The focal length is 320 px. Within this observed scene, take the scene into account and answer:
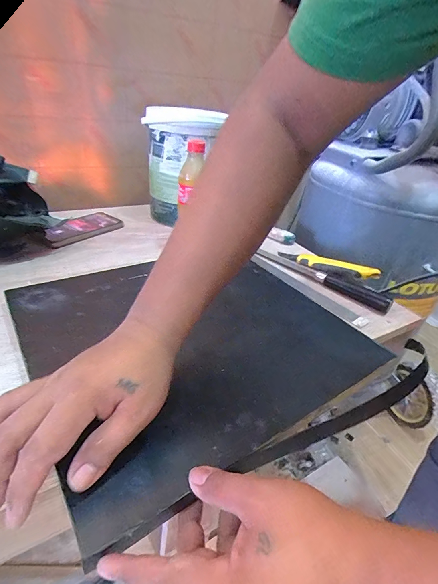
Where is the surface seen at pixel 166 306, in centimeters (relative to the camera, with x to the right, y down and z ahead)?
(-4.4, 1.2, 26.8)

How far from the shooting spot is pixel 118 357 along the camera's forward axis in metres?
0.236

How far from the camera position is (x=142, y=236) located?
2.127 feet

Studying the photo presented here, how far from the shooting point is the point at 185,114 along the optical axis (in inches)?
27.20

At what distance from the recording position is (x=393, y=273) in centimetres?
68.6

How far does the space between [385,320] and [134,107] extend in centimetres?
66.4

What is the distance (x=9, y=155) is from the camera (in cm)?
73.4

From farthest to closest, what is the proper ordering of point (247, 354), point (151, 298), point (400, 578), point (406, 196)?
point (406, 196) > point (247, 354) > point (151, 298) > point (400, 578)

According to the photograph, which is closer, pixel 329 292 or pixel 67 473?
pixel 67 473

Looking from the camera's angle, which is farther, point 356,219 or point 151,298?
point 356,219

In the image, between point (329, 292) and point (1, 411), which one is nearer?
point (1, 411)

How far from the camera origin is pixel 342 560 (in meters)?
0.172

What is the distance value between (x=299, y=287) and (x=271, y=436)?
12.38 inches

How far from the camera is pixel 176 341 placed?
269mm

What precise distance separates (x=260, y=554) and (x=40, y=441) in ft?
0.480

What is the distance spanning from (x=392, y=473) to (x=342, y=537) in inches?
34.51

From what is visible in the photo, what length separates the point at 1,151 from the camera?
2.366ft

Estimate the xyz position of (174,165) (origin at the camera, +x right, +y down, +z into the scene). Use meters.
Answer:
(-0.087, -0.247, 0.634)

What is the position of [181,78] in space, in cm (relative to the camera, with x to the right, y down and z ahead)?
(-8.6, -49.1, 75.3)

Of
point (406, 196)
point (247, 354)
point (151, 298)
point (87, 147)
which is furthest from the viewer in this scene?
point (87, 147)

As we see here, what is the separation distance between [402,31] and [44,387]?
0.339 metres

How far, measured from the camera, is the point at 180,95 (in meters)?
0.765

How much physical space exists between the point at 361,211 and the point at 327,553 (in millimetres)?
628
